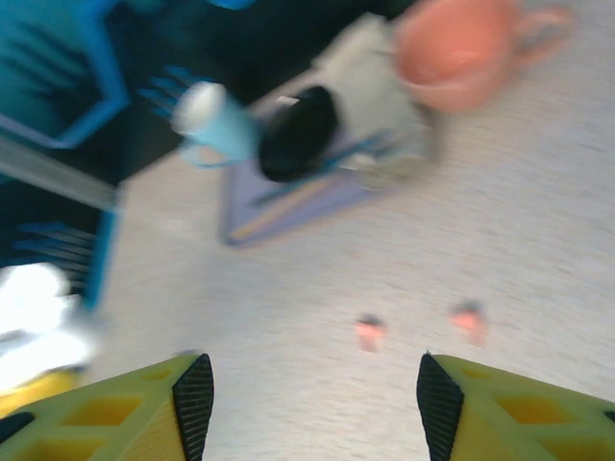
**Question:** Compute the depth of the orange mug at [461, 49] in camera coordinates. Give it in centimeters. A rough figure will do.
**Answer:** Around 40 centimeters.

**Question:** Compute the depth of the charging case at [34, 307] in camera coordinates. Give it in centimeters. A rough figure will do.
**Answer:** Around 17 centimeters.

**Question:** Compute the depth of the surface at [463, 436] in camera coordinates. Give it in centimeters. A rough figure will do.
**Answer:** Around 7 centimeters.

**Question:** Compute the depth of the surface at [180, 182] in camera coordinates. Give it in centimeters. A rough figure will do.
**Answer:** Around 70 centimeters.

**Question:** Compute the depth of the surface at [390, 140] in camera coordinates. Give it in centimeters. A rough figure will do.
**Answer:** Around 42 centimeters.

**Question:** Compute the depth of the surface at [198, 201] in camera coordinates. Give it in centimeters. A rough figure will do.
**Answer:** Around 65 centimeters.

